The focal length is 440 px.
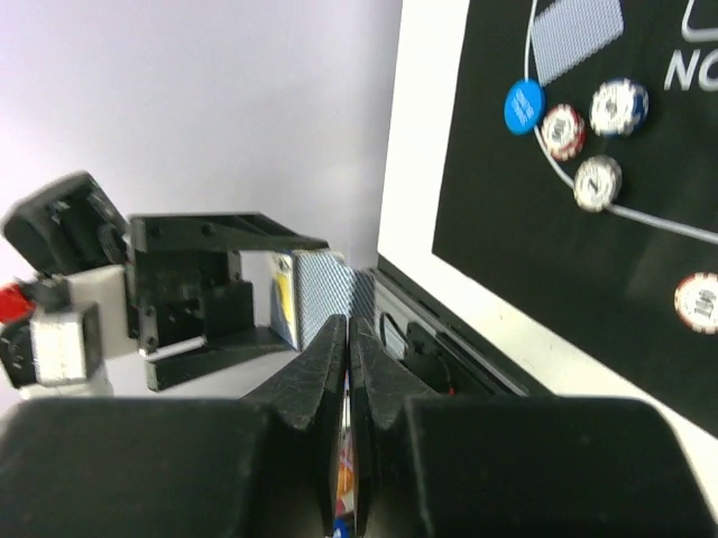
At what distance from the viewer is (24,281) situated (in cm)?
24.5

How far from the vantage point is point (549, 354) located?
433 mm

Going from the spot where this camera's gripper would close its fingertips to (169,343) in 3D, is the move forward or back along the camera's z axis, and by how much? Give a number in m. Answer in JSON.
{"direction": "forward", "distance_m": 0.164}

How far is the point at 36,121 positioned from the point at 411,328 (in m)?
0.581

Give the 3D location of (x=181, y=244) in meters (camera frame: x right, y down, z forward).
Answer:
(-0.114, -0.015, 0.286)

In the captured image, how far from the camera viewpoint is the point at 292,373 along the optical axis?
0.091 m

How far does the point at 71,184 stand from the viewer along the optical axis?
0.325 m

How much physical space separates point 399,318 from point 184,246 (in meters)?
0.471

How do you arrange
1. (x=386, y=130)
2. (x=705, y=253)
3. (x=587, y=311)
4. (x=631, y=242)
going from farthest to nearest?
(x=386, y=130) → (x=587, y=311) → (x=631, y=242) → (x=705, y=253)

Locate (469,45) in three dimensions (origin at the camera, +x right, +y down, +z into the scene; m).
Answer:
(0.132, -0.259, 0.511)

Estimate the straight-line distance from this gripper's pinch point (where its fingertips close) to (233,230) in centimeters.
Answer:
17.6

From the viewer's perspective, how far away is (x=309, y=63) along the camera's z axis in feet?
2.182

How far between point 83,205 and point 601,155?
411 millimetres

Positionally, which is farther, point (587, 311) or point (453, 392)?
point (453, 392)

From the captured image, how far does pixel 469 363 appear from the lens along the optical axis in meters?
0.550

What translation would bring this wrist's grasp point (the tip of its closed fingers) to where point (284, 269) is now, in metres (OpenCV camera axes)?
(-0.045, -0.017, 0.146)

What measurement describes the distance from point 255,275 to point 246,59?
335mm

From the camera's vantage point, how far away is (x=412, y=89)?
2.086 feet

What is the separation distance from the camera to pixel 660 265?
0.326 m

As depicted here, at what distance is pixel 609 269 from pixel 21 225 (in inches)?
17.94

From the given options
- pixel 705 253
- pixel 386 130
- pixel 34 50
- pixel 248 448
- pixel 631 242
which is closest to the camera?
pixel 248 448

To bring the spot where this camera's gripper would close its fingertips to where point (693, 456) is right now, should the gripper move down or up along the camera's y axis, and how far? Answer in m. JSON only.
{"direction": "down", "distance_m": 0.117}

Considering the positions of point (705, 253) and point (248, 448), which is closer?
point (248, 448)

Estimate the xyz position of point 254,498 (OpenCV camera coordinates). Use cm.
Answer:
(-0.8, 1.9, 3.6)

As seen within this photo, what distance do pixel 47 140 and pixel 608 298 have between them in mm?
680

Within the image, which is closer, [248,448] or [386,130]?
[248,448]

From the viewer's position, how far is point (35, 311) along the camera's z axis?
9.66 inches
